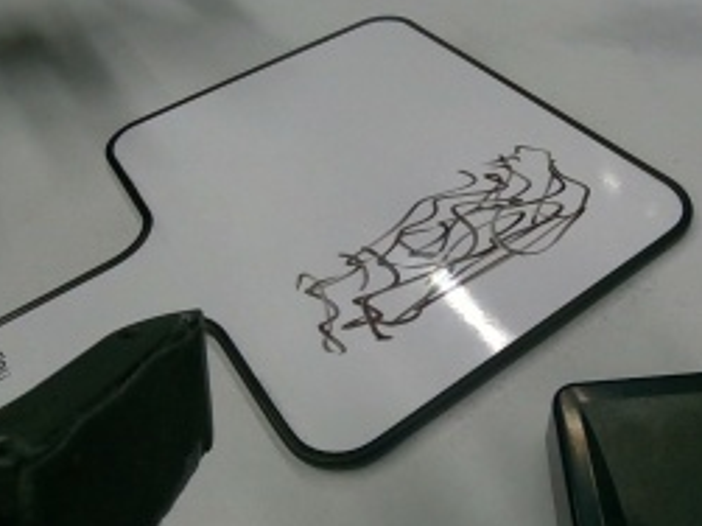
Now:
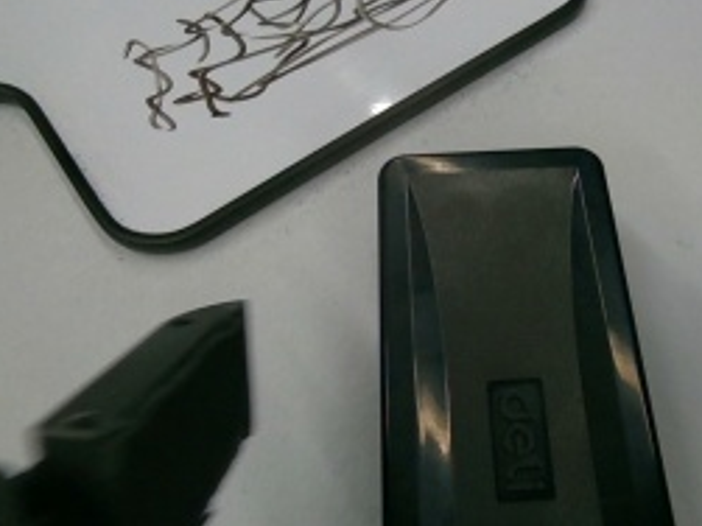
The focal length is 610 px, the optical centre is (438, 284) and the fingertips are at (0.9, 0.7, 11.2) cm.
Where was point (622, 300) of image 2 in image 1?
out of view
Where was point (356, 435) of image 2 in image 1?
out of view
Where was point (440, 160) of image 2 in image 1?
[607, 388]
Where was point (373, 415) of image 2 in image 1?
out of view
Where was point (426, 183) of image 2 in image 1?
[598, 411]
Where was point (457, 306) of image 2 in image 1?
out of view
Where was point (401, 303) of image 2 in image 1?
out of view
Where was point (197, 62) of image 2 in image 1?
[359, 291]
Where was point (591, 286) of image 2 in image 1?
out of view
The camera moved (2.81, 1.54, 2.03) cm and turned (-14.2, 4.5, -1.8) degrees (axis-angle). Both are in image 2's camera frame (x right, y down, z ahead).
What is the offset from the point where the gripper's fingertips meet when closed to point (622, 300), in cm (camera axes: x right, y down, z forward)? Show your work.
Same point in image 1: out of view, so can't triangulate
Depth ~ 11.8 cm
Right of the camera = (x - centre x) * depth / focal length = (622 - 438) * 11.8 / 610 = 3.6 cm
Down from the camera = (y - centre y) * depth / focal length = (300 - 284) * 11.8 / 610 = 0.3 cm
Offset = (right, down, depth) - fingertips = (3.6, 0.3, 11.8) - (0.9, 0.7, 11.2) = (2.7, -0.4, 0.6) cm
Between the fingers? maybe
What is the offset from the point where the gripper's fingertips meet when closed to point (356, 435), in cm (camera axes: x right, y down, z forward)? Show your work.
Same point in image 1: out of view, so can't triangulate
Depth ~ 13.4 cm
Right of the camera = (x - centre x) * depth / focal length = (356 - 438) * 13.4 / 610 = -1.8 cm
Down from the camera = (y - centre y) * depth / focal length = (435 - 284) * 13.4 / 610 = 3.3 cm
Offset = (right, down, depth) - fingertips = (-1.8, 3.3, 13.4) - (0.9, 0.7, 11.2) = (-2.7, 2.6, 2.2) cm
Between the fingers? no
